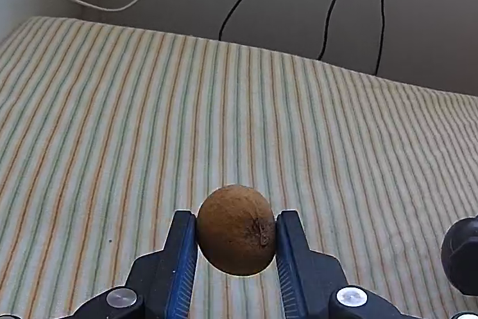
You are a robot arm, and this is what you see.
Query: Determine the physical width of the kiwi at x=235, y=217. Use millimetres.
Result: I'd put it at 23 millimetres.
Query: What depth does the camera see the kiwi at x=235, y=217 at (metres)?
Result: 0.110 metres, roughly.
